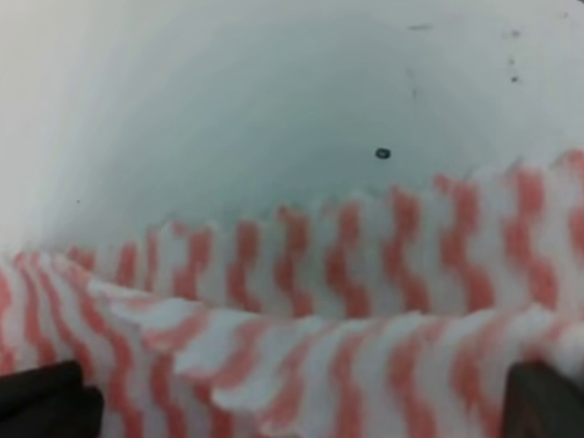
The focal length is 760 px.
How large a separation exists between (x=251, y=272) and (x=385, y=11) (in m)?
0.08

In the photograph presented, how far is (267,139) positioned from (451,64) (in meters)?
0.05

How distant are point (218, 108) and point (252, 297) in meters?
0.06

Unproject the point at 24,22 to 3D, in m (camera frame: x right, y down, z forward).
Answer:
(-0.091, -0.067, 0.264)

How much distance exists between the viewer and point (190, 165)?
8.77 inches

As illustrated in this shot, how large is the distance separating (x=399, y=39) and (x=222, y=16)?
0.06m

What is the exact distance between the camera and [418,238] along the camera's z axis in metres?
0.19

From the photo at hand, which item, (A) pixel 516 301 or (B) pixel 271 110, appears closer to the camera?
(A) pixel 516 301

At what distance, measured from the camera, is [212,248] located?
8.07 inches

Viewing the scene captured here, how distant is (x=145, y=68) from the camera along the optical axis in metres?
0.24

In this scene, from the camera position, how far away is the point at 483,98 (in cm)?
19.8

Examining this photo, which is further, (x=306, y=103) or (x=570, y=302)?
(x=306, y=103)

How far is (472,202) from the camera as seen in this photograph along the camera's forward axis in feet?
0.62

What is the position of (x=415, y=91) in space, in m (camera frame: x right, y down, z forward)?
(0.033, -0.034, 0.206)

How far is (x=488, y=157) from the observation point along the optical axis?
0.19m

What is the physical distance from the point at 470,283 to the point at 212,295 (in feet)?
0.22

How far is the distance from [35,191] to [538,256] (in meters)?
0.15

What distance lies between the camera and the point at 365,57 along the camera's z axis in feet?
0.70

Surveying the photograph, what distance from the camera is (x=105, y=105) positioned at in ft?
0.79

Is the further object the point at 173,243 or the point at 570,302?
the point at 173,243

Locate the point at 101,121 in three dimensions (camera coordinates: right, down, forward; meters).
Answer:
(-0.059, -0.030, 0.239)
